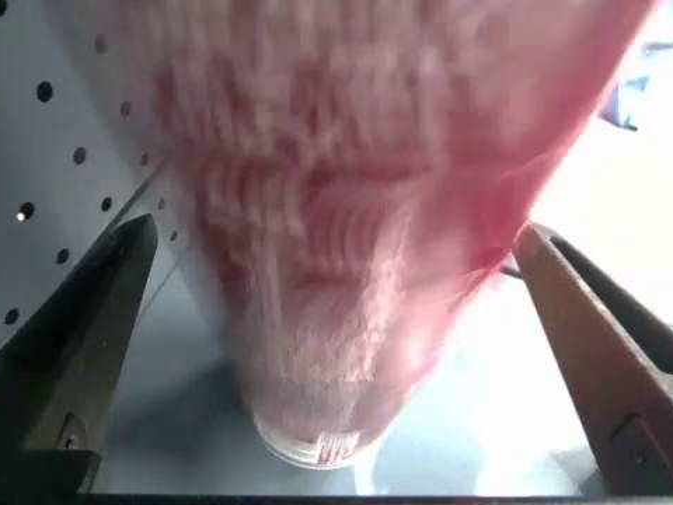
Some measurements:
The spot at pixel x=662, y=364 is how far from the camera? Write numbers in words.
Nine centimetres
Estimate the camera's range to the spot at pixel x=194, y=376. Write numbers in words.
Eighteen centimetres
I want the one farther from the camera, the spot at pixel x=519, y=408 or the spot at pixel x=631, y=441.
The spot at pixel x=519, y=408
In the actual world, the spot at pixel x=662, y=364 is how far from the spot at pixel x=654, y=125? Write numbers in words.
Twenty-nine centimetres
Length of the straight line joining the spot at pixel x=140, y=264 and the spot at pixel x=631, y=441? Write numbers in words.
Eleven centimetres
